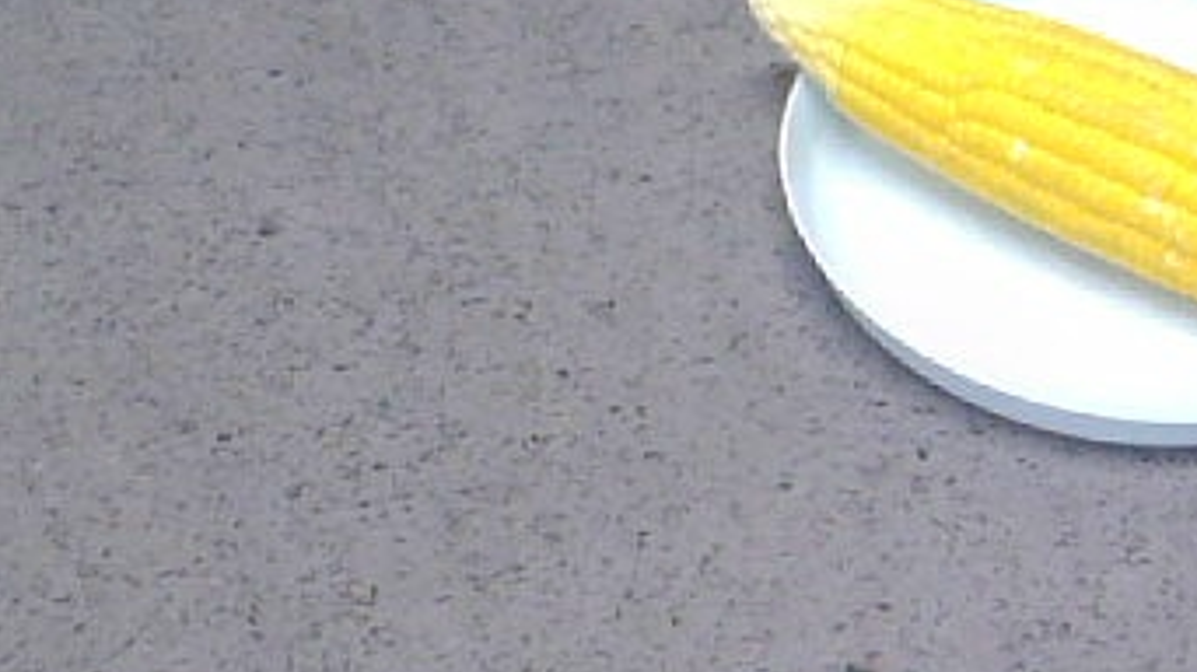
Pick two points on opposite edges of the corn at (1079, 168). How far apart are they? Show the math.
Real size ≈ 4.6 cm
Endpoints: (1054, 233), (1126, 51)
Size in the image = √((1126 − 1054)² + (233 − 51)²) = 196 px
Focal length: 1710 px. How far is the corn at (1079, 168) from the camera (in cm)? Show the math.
Distance from the camera = focal length × real size / size in the image = 1710 × 4.6 / 196 = 40.1 cm
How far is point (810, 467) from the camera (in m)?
0.392
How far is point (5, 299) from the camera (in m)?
0.425
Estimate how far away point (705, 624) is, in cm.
36.5
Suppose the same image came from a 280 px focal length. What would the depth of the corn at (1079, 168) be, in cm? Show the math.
Distance from the camera = focal length × real size / size in the image = 280 × 4.6 / 196 = 6.6 cm
